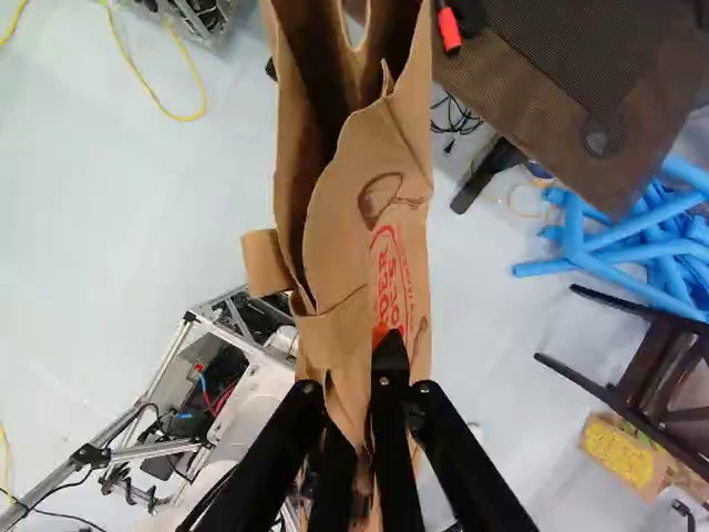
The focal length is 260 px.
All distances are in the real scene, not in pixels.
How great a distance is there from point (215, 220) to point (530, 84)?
1.099 m

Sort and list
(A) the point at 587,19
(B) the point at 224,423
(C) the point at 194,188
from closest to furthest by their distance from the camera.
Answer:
(A) the point at 587,19, (B) the point at 224,423, (C) the point at 194,188

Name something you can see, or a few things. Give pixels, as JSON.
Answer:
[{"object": "paper bag", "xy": [334, 233]}]

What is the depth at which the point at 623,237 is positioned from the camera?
1.015 metres

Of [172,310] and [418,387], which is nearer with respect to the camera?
[418,387]

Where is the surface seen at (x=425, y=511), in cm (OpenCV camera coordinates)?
(31.4, 121.3, 136.0)

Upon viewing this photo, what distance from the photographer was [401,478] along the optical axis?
0.089 m

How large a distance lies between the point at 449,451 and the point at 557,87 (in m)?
0.626

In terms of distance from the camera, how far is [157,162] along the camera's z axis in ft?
3.382

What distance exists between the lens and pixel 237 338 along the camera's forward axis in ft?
1.817

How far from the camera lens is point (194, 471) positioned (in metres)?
0.657

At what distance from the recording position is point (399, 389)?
0.128m

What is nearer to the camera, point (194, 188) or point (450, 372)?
point (194, 188)

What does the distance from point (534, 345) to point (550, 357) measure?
103 millimetres

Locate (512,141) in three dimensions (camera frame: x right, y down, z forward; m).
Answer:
(0.263, -0.245, 0.471)

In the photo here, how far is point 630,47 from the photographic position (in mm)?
454

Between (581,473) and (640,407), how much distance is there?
906 millimetres

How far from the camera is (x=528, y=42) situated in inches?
17.53
